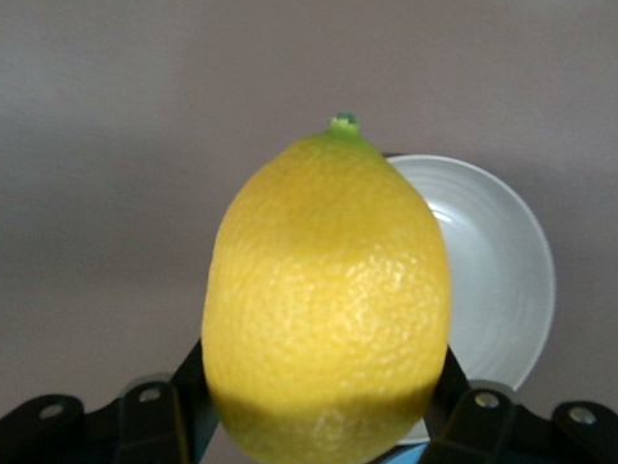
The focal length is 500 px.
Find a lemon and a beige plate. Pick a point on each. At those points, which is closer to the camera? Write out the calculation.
Lemon: pixel (328, 298), depth: about 10.5 cm
Beige plate: pixel (501, 271), depth: about 34.7 cm
Comparison: 10.5 < 34.7
Closer: lemon
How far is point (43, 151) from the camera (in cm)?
30.1
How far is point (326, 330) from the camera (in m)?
0.105
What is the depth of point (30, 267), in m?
0.305
